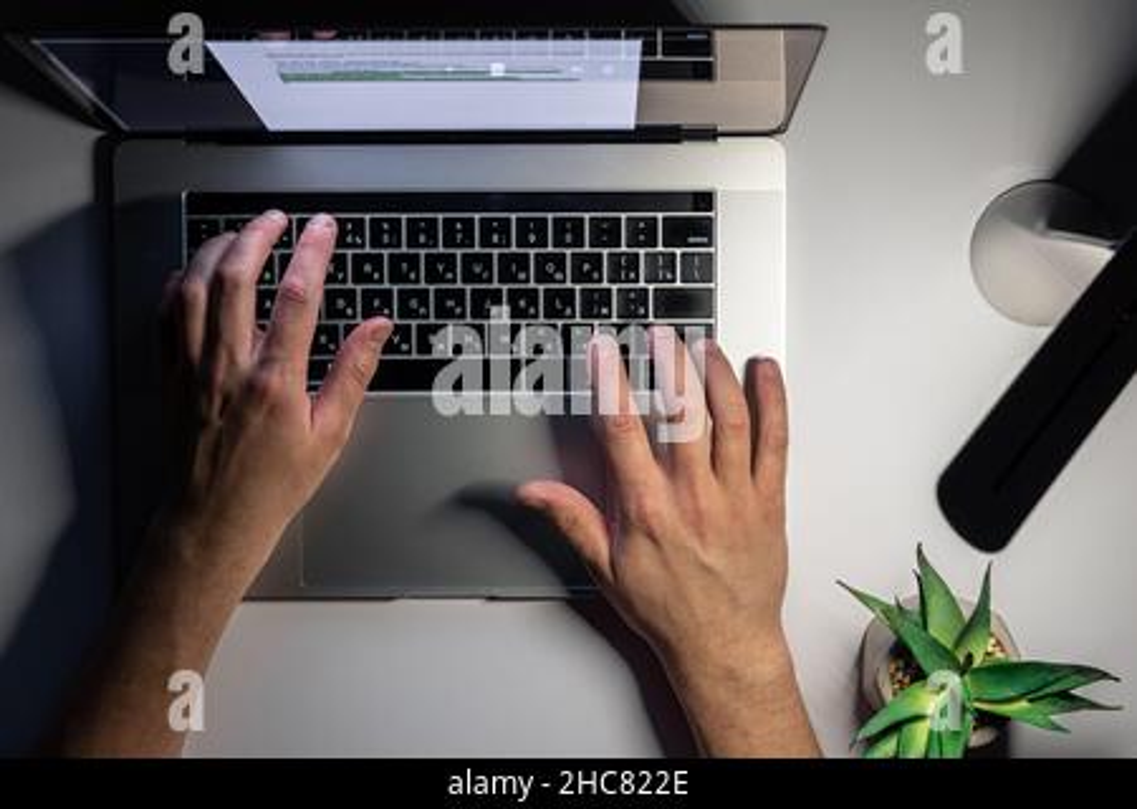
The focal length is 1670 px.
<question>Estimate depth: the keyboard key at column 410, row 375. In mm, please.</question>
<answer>~854 millimetres</answer>
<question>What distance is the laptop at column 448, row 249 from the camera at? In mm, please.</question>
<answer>~850 millimetres</answer>
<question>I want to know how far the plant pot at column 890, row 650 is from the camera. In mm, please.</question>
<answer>~855 millimetres</answer>
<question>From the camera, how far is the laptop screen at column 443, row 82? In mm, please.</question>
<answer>~818 millimetres</answer>
